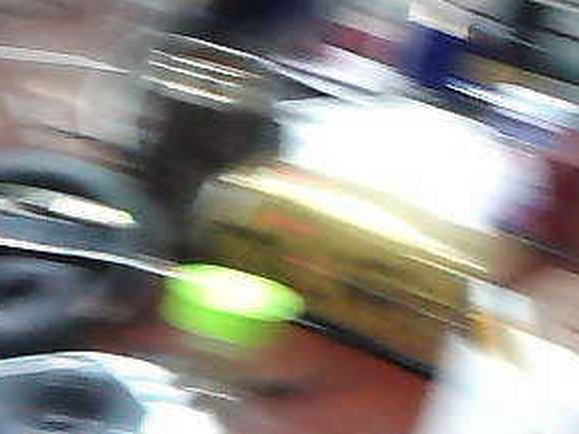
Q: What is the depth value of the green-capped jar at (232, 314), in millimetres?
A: Close to 474 millimetres.
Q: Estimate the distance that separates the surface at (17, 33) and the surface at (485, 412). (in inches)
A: ~36.0 inches
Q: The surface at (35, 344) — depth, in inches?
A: It's 18.7 inches away.
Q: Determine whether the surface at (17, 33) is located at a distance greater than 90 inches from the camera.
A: no
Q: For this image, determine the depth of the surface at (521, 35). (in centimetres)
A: I'd estimate 163.0 centimetres.
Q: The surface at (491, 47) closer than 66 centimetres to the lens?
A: no
